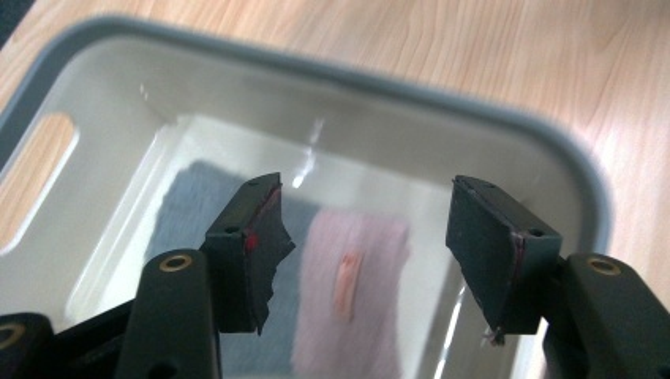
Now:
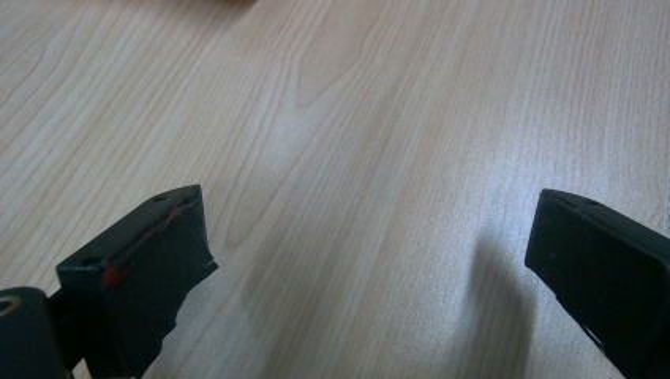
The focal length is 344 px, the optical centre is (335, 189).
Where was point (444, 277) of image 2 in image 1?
out of view
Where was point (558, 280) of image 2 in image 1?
on the gripper
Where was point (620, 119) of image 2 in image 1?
out of view
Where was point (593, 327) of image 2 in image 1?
on the gripper
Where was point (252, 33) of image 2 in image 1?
[549, 5]
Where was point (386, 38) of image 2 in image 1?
[644, 3]
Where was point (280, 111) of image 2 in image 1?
[587, 52]
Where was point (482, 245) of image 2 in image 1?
out of view
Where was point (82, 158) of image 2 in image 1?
[470, 85]
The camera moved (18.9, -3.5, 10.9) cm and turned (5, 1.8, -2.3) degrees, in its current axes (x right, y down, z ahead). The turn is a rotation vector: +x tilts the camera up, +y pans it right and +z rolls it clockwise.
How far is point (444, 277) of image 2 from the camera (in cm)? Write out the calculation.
Same point in image 1: out of view, so can't triangulate
Depth by eye ~ 10.8 cm
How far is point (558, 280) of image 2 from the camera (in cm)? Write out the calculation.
Same point in image 1: it moves with the camera, so can't triangulate
Depth by eye ~ 8.1 cm
